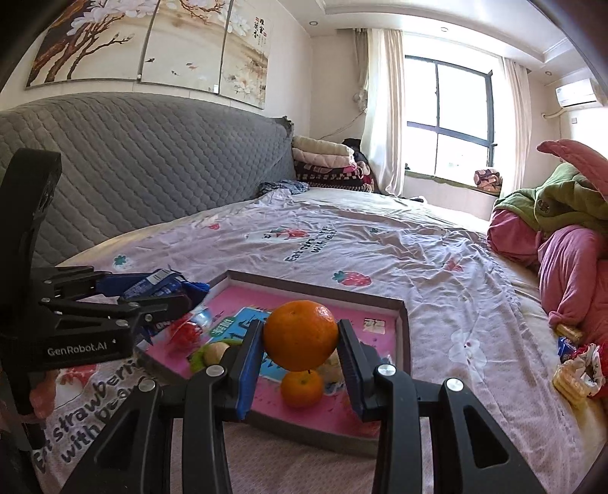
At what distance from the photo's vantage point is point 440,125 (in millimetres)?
2437

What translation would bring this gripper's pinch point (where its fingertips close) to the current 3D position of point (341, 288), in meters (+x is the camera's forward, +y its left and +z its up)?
(0.286, -0.070, -0.004)

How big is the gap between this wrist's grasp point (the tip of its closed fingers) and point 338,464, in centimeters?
12.8

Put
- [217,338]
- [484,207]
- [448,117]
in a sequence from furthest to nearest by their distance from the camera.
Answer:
[448,117] > [484,207] > [217,338]

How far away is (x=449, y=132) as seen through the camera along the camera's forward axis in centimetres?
242.1

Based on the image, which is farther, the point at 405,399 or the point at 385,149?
the point at 385,149

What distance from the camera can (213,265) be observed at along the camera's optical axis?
455 millimetres

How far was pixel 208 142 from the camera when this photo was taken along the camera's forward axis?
0.95 meters

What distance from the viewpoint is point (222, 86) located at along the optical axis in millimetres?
1137

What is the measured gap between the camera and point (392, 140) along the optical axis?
2142 mm

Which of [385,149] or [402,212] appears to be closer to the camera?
[402,212]

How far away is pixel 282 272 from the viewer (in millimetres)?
464

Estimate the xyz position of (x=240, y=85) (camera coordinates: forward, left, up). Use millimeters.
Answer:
(1278, 445, 1315)

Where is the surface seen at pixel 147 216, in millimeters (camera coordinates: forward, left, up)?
(715, 573, 183)

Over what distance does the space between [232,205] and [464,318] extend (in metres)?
0.97

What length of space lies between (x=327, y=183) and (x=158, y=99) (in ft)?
4.73

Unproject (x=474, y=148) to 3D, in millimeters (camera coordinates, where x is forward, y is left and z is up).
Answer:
(2325, -2455, 1676)

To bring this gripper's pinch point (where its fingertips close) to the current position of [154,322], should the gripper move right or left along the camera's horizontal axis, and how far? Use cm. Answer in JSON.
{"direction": "left", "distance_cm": 9.8}

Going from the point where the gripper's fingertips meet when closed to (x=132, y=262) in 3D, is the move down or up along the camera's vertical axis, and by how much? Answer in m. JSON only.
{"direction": "up", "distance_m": 0.046}

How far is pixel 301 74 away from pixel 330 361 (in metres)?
2.92

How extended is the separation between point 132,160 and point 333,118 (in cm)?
245.1

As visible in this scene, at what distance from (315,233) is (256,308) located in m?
0.37

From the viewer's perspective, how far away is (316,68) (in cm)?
216.6

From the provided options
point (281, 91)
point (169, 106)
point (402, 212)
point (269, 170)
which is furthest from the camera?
point (281, 91)

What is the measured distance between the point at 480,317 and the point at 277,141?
65.87 inches

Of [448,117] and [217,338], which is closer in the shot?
[217,338]

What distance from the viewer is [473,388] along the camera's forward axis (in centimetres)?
18.6
